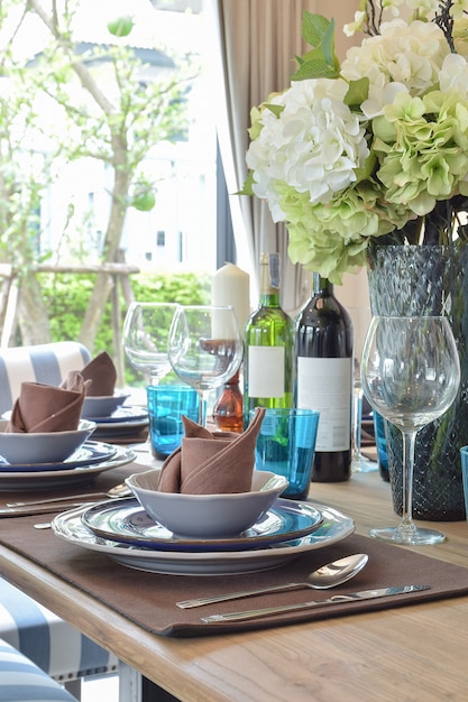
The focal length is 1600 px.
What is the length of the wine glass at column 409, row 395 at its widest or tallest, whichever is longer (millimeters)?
It comes to about 217 millimeters.
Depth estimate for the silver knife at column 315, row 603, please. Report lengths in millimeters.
The camera is 1322 millimeters from the silver knife at column 315, row 603.
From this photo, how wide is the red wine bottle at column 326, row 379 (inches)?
I'd put it at 2.6 inches.
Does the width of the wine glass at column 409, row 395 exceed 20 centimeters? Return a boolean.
False
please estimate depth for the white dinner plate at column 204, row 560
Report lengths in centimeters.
Roughly 138.6 centimeters from the viewpoint.
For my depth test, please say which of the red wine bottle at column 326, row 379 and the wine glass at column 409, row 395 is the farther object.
The red wine bottle is further away.
